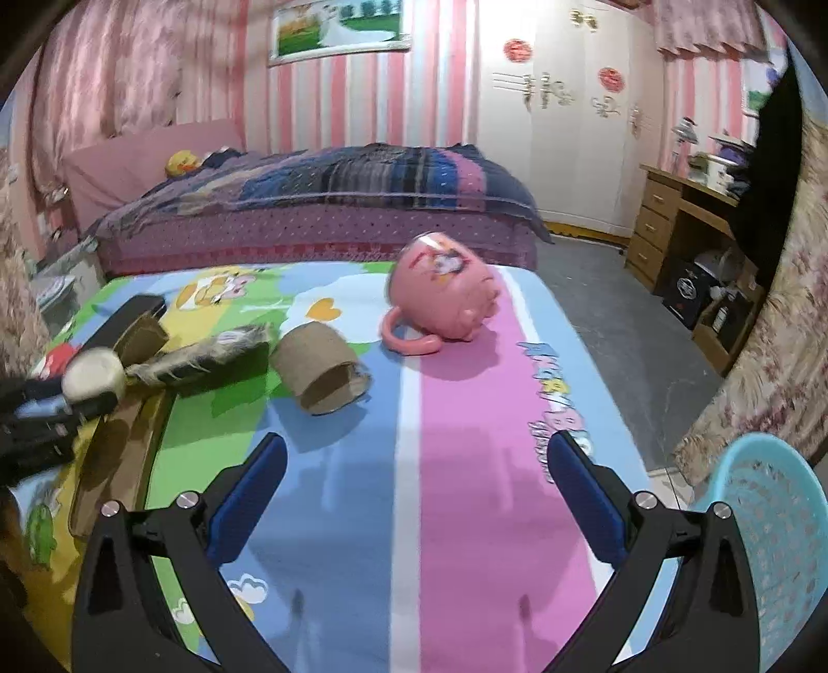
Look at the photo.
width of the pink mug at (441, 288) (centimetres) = 8.9
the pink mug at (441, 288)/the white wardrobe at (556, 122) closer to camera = pink mug
